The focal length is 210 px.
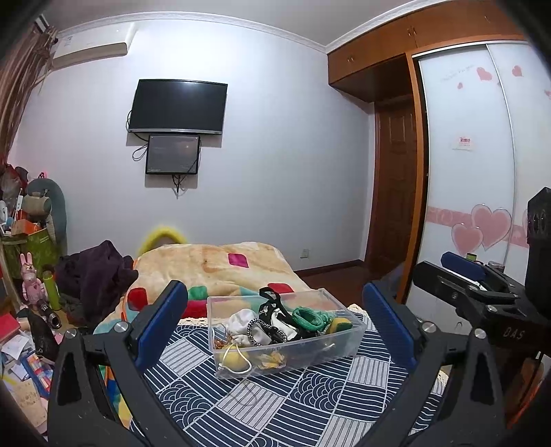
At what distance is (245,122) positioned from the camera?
1576 millimetres

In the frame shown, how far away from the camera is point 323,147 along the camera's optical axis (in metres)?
1.95

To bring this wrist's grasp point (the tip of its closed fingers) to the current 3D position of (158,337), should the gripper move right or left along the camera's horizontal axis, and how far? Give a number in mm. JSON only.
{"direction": "left", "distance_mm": 52}

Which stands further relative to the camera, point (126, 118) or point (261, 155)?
point (261, 155)

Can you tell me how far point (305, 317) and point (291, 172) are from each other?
164.5cm

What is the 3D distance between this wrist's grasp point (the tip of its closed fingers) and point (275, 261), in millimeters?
860

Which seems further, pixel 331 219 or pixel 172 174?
pixel 331 219

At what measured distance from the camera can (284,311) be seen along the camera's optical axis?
390 millimetres

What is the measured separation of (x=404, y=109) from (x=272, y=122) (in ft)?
4.74

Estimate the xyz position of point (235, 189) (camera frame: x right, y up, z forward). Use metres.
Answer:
(-0.326, 0.261, 1.649)

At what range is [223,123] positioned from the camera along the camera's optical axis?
4.913 feet

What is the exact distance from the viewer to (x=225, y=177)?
1.59 metres

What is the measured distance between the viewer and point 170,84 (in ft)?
3.90

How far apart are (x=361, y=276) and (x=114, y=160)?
2.56 m

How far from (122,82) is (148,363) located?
74.91 inches

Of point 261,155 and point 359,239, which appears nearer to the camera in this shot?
point 261,155

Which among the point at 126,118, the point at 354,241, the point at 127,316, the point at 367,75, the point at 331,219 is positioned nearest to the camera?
the point at 127,316

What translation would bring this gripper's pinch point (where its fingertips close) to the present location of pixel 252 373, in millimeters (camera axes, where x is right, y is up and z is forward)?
(-36, -198, 133)

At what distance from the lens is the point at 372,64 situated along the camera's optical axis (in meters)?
1.31

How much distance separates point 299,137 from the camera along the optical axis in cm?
181.6

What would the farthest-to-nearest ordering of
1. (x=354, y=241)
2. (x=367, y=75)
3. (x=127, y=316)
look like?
(x=354, y=241), (x=367, y=75), (x=127, y=316)

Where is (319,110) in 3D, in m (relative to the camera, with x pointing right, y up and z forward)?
(0.423, 1.108, 1.854)

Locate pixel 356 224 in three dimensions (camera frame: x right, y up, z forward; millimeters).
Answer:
(931, -26, 2346)

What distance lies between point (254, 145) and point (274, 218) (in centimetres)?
64.8

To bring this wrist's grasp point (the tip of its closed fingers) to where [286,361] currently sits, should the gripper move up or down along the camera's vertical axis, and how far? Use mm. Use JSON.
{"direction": "down", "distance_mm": 179}

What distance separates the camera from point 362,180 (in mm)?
2272

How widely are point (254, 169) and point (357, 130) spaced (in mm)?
1320
